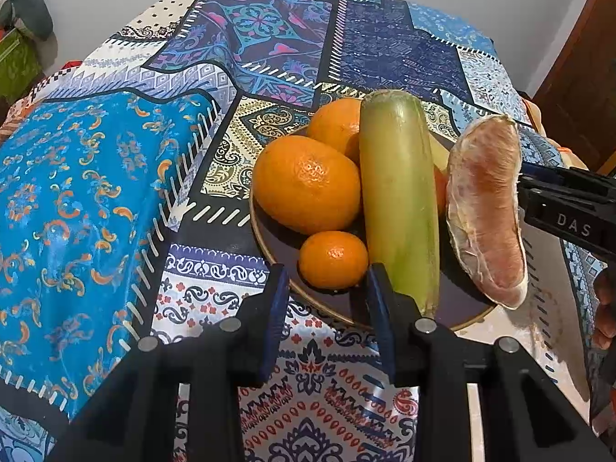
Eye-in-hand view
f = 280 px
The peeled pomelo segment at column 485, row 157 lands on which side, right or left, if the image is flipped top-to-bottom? right
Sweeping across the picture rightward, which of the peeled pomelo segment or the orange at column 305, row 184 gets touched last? the peeled pomelo segment
